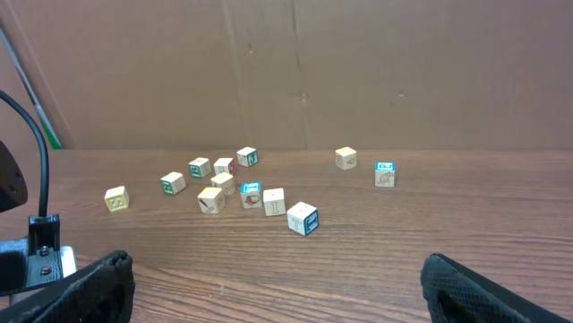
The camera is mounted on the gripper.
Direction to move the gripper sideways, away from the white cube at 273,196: right.
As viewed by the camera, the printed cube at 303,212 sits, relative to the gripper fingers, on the right.
